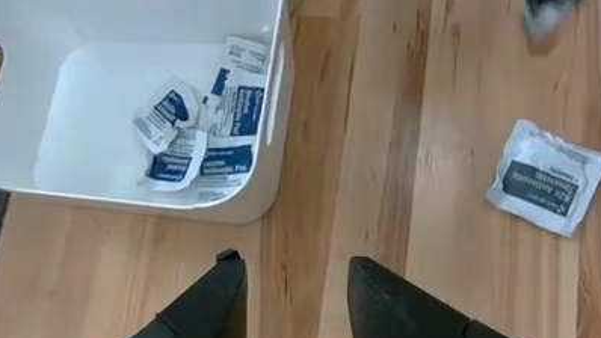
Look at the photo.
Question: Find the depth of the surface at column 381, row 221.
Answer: It's 11.4in away.

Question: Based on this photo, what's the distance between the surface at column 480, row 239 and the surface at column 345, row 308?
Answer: 3.3in

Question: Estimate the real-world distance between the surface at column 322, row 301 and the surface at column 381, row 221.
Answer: The distance is about 2.3in.

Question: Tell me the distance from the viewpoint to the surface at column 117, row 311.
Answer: Somewhere near 11.7in.

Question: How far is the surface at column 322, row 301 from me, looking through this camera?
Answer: 11.1in, roughly.

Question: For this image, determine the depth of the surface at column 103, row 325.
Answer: Looks like 11.7in.

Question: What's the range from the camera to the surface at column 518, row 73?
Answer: The surface at column 518, row 73 sits about 12.0in away.

